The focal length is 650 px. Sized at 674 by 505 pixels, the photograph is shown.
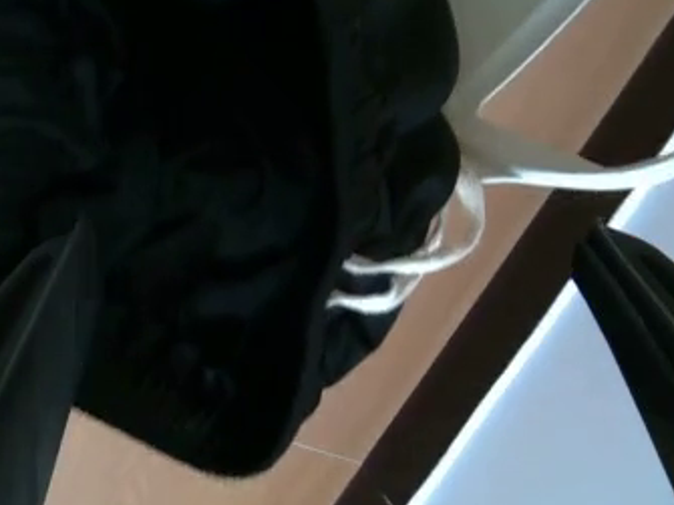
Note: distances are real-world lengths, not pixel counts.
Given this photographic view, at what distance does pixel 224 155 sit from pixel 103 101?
0.152 feet

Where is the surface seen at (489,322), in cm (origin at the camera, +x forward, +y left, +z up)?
(84.8, -19.2, -9.0)

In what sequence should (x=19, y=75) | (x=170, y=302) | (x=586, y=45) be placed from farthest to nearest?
(x=586, y=45)
(x=170, y=302)
(x=19, y=75)

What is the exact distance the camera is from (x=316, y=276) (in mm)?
246

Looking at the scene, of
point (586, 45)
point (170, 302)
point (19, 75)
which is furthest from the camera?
point (586, 45)

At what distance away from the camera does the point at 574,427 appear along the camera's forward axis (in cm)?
72.4

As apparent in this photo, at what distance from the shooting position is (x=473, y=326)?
860 millimetres

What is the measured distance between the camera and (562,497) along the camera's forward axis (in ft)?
2.307

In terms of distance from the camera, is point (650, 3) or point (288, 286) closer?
point (288, 286)

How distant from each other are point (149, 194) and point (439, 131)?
11.4 cm

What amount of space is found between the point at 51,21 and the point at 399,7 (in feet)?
0.395

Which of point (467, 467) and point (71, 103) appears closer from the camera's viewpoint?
point (71, 103)

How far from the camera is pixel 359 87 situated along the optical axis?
0.230 metres

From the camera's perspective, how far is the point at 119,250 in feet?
0.809

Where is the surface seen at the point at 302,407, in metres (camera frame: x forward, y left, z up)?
(0.262, 0.014, -0.062)

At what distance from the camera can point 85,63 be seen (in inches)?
8.57

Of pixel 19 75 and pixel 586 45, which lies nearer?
pixel 19 75

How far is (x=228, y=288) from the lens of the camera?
264 millimetres

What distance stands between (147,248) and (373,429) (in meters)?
0.678

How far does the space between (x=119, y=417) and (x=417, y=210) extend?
0.139 metres

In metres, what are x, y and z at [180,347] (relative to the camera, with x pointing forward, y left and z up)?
(0.266, 0.065, -0.039)

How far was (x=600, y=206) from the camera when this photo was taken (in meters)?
0.797

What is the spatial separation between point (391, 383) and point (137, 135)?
66.6 centimetres
